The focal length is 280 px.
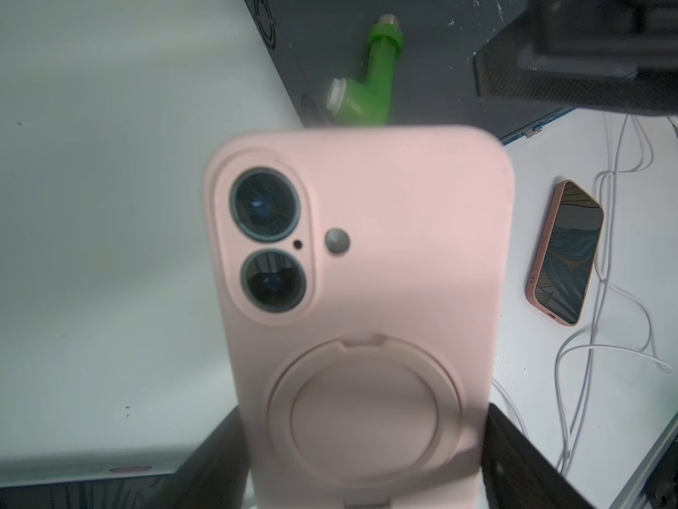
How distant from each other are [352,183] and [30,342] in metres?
0.23

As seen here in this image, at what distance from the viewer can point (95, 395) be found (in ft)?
0.63

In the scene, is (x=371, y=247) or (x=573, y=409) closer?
(x=371, y=247)

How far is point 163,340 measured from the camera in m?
0.20

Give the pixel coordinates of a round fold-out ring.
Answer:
[365, 406]

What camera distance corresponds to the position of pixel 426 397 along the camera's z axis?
0.256 ft

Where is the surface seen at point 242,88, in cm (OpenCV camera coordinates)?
(-7.6, -12.5, 23.6)

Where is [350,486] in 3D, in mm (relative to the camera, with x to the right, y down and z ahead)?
(4, 66, 87)

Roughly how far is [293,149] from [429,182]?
0.03 metres

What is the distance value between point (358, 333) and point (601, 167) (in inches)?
17.76

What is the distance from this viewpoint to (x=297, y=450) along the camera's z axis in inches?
3.33

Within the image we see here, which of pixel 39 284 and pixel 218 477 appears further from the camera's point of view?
pixel 39 284

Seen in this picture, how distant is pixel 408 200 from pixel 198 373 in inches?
7.91

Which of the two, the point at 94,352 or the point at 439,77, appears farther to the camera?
the point at 439,77

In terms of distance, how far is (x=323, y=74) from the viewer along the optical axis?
20.7 cm

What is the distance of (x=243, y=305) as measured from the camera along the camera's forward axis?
75 millimetres

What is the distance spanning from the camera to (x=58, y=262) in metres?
0.20

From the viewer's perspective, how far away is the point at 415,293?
0.07 m
